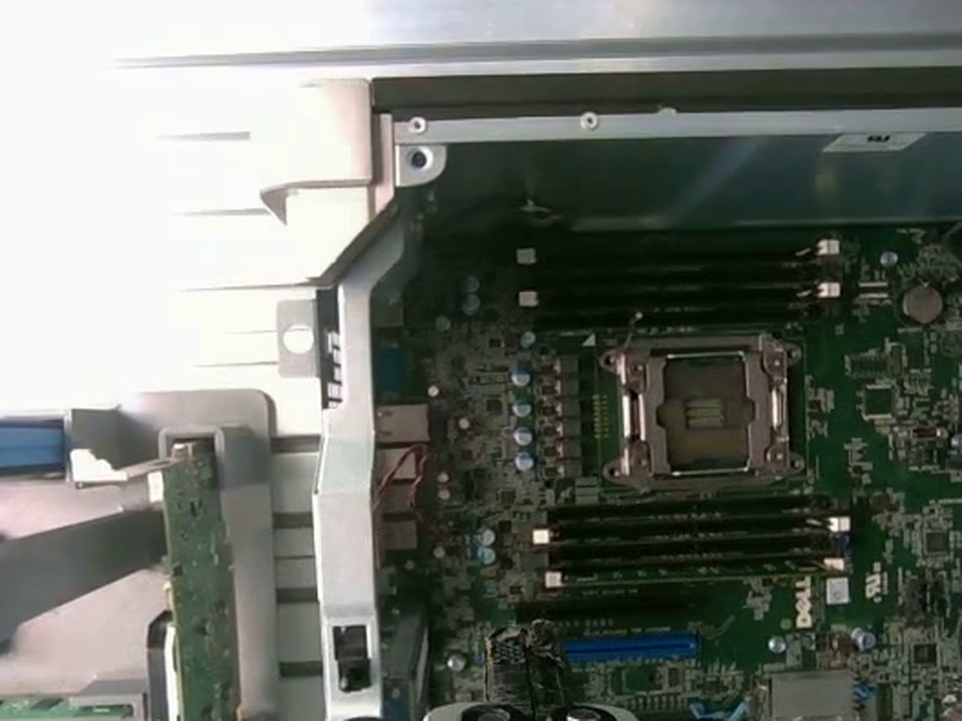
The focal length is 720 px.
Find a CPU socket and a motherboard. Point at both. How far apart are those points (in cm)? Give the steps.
CPU socket: pixel (705, 400), depth ≈ 35.9 cm
Motherboard: pixel (678, 455), depth ≈ 35.9 cm
Offset in the image plane ≈ 3.1 cm
Depth offset = 35.9 - 35.9 = 0.0 cm
Straight-line distance = √(offset in the image plane² + depth offset²) = √(3.1² + 0.0²) = 3.1 cm
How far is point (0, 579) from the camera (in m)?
0.239
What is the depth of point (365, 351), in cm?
22.3
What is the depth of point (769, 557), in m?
0.362
